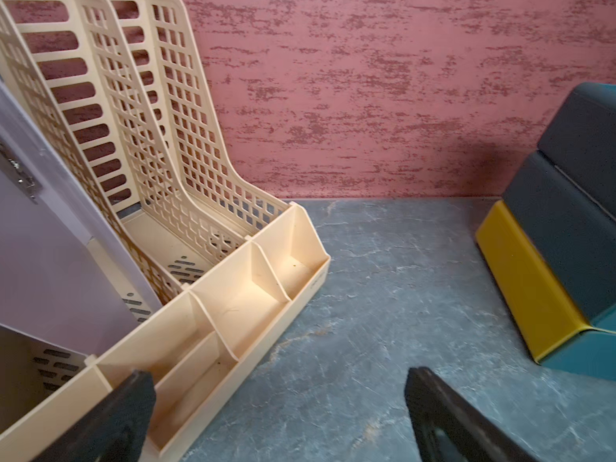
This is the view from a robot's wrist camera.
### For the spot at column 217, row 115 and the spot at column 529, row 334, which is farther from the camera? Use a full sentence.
Seen from the camera, of the spot at column 217, row 115 and the spot at column 529, row 334 the further one is the spot at column 217, row 115.

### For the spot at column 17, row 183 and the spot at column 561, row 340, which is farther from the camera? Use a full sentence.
Seen from the camera, of the spot at column 17, row 183 and the spot at column 561, row 340 the further one is the spot at column 561, row 340.

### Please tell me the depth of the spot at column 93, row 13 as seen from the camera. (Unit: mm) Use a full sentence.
From the lens, the spot at column 93, row 13 is about 255 mm away.

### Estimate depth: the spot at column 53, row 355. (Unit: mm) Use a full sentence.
Measured from the camera, the spot at column 53, row 355 is 245 mm away.

